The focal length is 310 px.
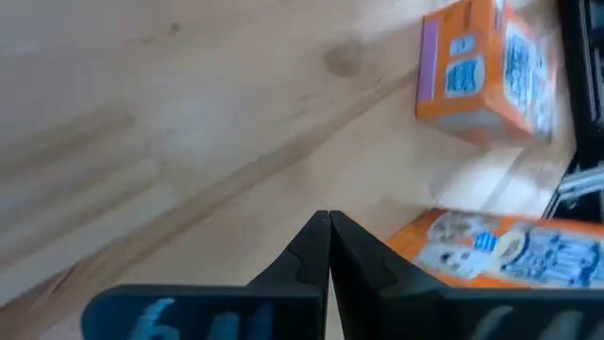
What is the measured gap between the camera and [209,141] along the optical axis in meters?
0.117

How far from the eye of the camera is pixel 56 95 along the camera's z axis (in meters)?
0.089

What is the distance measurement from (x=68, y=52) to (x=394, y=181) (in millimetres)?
162

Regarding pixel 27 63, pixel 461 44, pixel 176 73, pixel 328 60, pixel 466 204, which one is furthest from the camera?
pixel 466 204

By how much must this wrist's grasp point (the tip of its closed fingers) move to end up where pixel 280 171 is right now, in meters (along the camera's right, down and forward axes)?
(-0.020, -0.020, 0.026)

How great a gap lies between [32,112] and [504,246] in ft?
0.620

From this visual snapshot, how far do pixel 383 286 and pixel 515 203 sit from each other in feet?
1.034

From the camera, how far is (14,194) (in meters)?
0.084

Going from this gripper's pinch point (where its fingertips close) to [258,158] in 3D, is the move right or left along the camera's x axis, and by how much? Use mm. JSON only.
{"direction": "left", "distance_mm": 30}

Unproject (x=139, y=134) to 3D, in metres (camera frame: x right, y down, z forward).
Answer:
(-0.055, -0.013, 0.102)

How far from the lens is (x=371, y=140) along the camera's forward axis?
172mm

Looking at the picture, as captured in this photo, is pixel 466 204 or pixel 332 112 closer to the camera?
pixel 332 112

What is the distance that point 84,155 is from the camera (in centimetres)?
9.3

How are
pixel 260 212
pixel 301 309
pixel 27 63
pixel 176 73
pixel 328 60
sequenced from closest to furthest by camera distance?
pixel 301 309
pixel 27 63
pixel 176 73
pixel 260 212
pixel 328 60

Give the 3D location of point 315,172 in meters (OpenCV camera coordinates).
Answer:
(0.006, 0.000, 0.148)

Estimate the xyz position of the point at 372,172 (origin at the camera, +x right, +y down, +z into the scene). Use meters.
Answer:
(0.038, 0.000, 0.173)

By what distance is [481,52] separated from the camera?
0.568ft

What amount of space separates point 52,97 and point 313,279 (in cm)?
9.1

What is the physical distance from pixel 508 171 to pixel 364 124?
0.674ft

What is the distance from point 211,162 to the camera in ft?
0.384

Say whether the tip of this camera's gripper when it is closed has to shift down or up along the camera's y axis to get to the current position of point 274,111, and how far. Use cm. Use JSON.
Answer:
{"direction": "up", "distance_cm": 4.6}

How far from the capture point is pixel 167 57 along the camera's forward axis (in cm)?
10.7

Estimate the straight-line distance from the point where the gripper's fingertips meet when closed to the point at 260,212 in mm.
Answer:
35

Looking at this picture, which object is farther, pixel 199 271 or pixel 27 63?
pixel 199 271

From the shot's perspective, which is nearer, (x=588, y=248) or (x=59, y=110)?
(x=59, y=110)

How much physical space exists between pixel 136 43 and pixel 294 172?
78 millimetres

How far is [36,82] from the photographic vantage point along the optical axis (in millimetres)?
86
